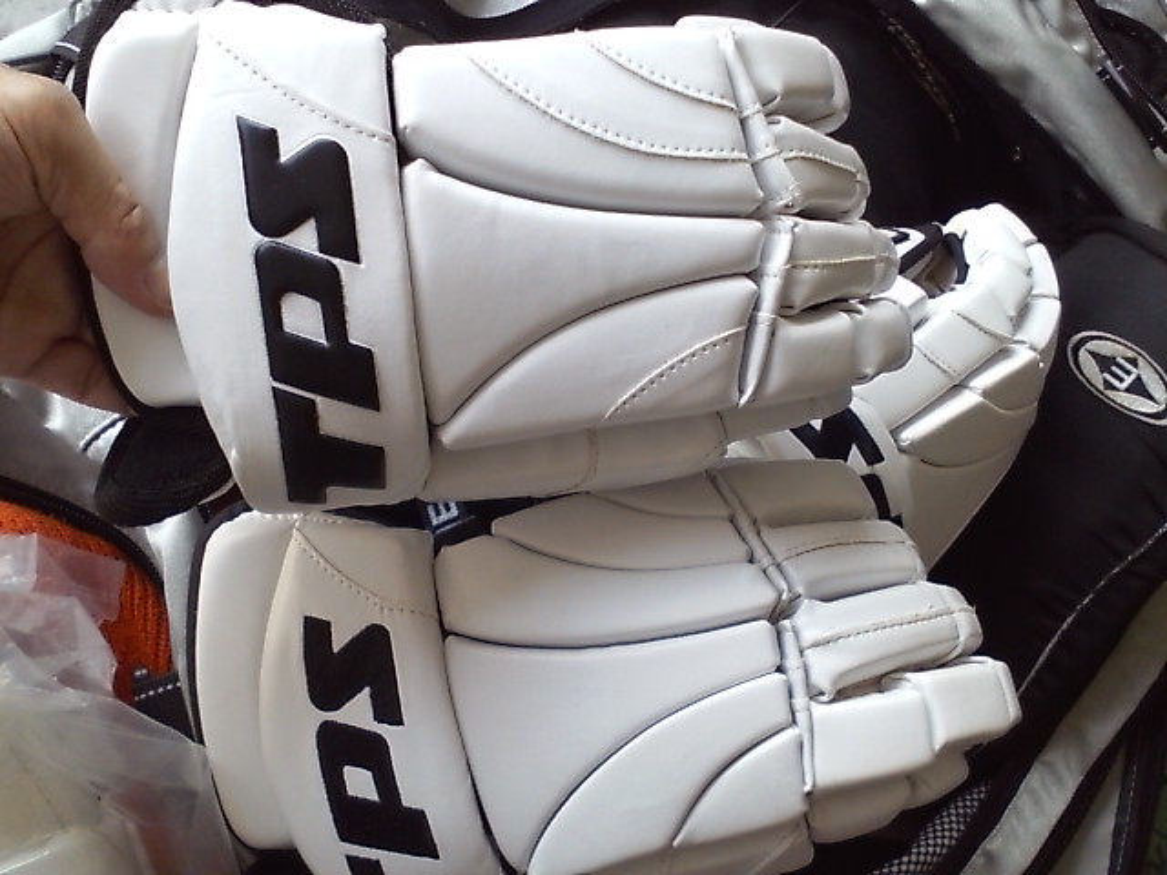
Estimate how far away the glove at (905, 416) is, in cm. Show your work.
Endpoints: (1005, 206), (816, 458)
Physical span: about 18.7 cm
Span in the image = sqrt((1005 - 816)^2 + (458 - 206)^2) = 315 px
Focal length: about 980 px
Depth = focal length * physical span / span in the image = 980 * 18.7 / 315 = 58.2 cm
